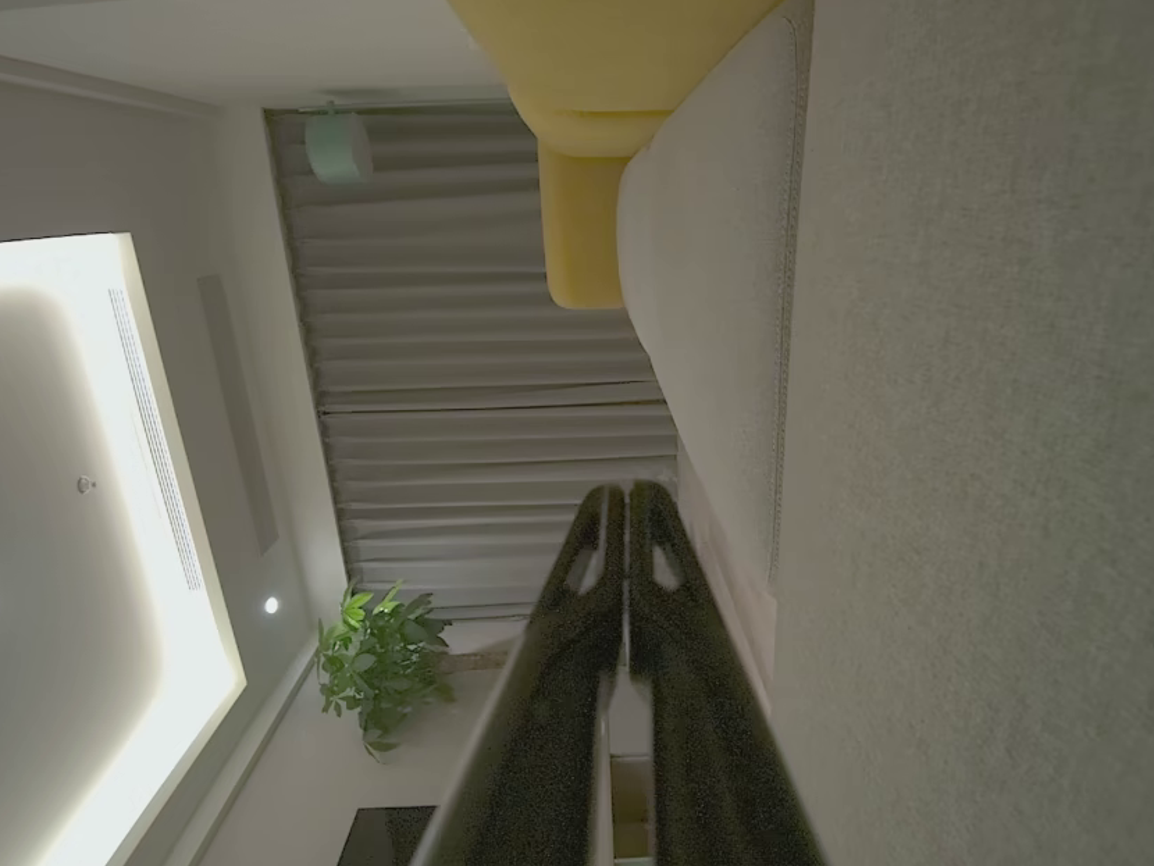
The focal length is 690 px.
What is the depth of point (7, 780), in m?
2.137
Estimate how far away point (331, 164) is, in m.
2.991
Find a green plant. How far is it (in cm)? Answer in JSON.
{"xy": [380, 648], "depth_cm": 343.7}
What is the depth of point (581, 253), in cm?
283.7
